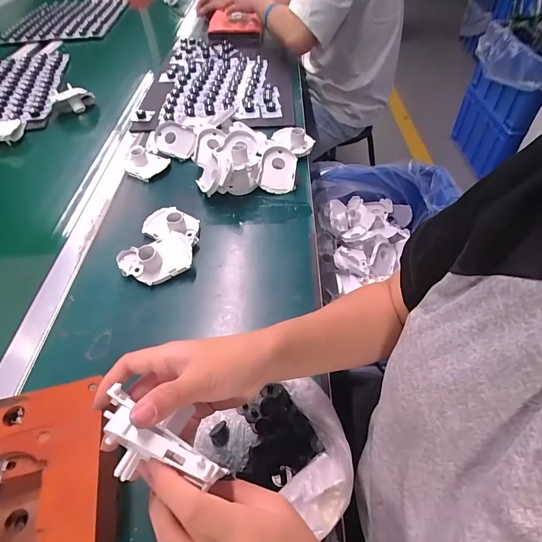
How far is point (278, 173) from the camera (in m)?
0.622
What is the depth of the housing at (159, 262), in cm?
50.5
